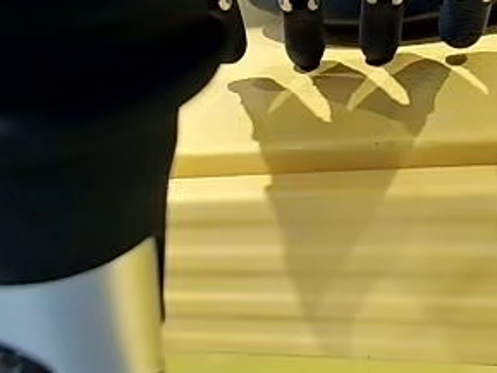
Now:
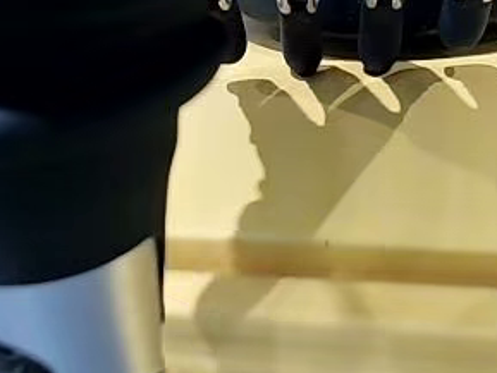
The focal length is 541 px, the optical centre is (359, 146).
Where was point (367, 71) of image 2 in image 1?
[369, 61]
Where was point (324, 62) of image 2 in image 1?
[326, 57]
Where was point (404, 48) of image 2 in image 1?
[406, 34]
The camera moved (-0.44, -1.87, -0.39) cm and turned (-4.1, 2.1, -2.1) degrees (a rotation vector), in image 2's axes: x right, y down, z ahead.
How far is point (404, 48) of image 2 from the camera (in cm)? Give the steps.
Same point in image 1: (406, 34)
Lens distortion: small
Corrected for the turn = (406, 34) rotated by (4.1, -2.1, 2.1) degrees = (392, -5)
Parallax in y = -5 − 48 = -53 px
Pixels from centre = -5 − 146 = -151 px
Depth = (focal length × move down − pixels from centre × move ahead) / parallax = (541 × (-1.87) − (-151) × (-0.39)) / (-53) = (-1011.67 − 58.89) / (-53) = -1070.56 / (-53) = 20.2 cm
